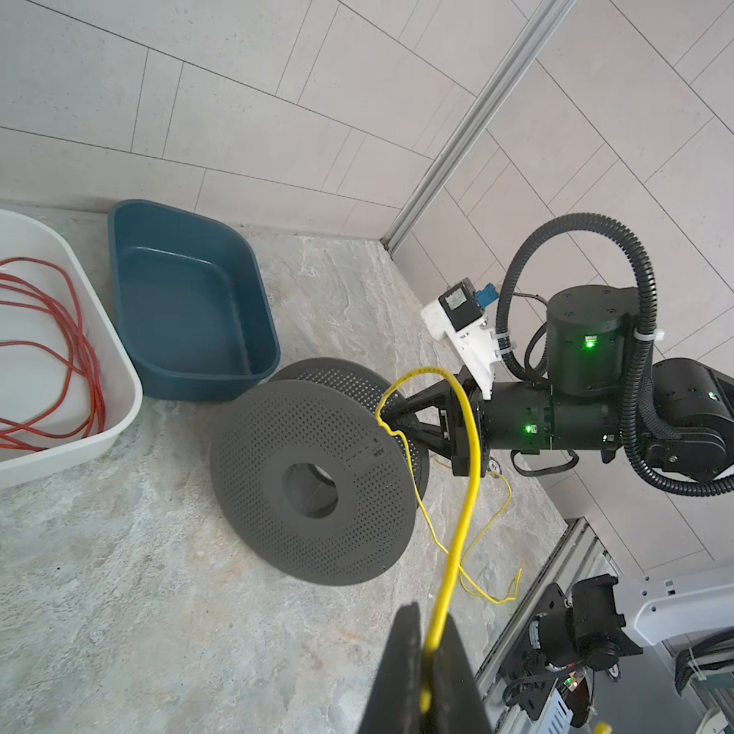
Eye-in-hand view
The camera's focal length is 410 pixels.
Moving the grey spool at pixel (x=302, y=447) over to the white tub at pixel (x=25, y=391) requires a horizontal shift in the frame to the left.
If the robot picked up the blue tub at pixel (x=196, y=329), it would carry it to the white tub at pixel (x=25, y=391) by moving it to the left in the frame.
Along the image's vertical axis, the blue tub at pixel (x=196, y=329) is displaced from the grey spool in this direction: up.
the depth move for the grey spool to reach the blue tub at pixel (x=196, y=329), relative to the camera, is farther
